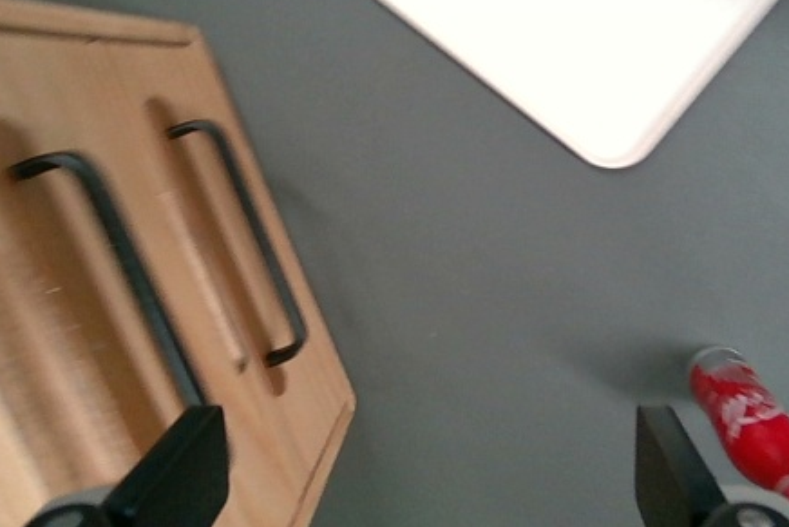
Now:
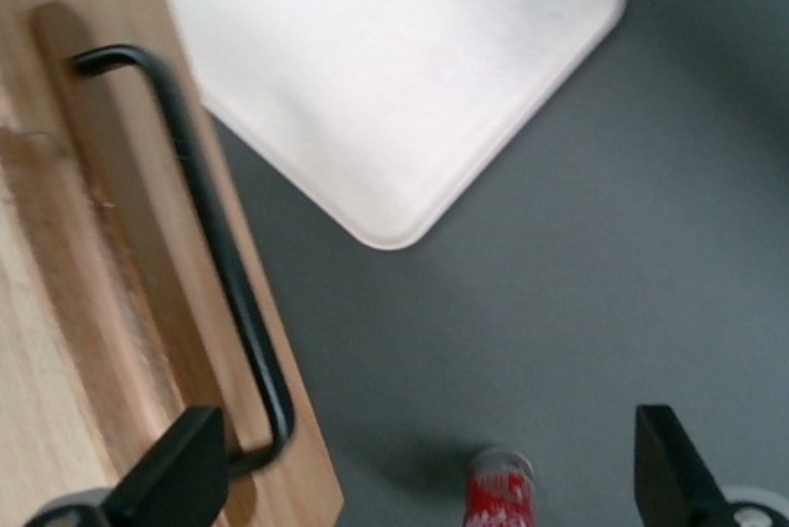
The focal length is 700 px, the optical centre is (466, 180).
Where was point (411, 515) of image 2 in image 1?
[634, 415]
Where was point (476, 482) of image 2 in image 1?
[709, 375]
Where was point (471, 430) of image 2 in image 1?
[689, 331]
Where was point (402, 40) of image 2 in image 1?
out of view
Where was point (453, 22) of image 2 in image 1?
out of view
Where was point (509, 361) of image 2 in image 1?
[725, 264]
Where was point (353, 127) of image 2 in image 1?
[578, 55]
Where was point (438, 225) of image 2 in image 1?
[658, 142]
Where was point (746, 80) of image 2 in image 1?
out of view
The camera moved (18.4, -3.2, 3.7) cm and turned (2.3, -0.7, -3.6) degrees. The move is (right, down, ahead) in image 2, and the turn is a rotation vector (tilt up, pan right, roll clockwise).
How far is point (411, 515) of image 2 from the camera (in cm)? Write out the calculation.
In image 1: (634, 415)
Lens distortion: small
With the camera's turn undone = (634, 415) rotated by (-2.3, 0.7, 3.6) degrees = (629, 458)
Parallax in x = 629 - 411 = 218 px
Pixels from centre = 629 - 466 = 163 px
Depth = (focal length * move right - pixels from centre * move ahead) / parallax = (700 * 18.4 - 163 * 3.7) / 218 = (12880 - 603.1) / 218 = 12276.9 / 218 = 56.3 cm
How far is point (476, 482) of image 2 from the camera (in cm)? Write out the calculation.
In image 1: (709, 375)
Lens distortion: small
With the camera's turn undone = (709, 375) rotated by (-2.3, 0.7, 3.6) degrees = (708, 422)
Parallax in x = 708 - 476 = 232 px
Pixels from centre = 708 - 466 = 242 px
Depth = (focal length * move right - pixels from centre * move ahead) / parallax = (700 * 18.4 - 242 * 3.7) / 232 = (12880 - 895.4) / 232 = 11984.6 / 232 = 51.7 cm
